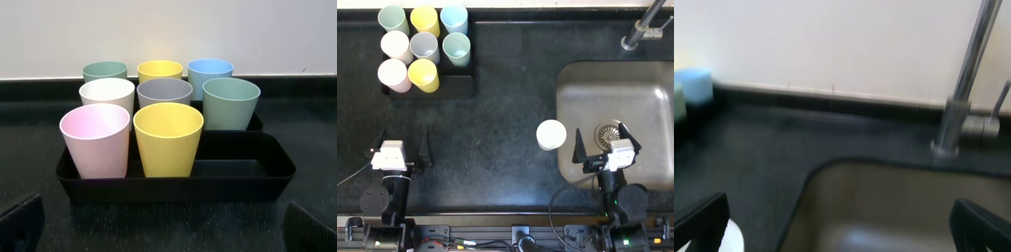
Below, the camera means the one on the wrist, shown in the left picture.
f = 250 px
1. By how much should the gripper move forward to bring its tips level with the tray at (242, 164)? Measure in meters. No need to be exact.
Approx. 0.23 m.
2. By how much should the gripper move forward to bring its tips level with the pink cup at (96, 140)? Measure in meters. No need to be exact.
Approx. 0.15 m.
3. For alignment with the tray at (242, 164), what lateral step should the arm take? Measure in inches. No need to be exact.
Probably 4 in right.
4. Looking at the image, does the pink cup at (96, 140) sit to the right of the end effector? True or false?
False
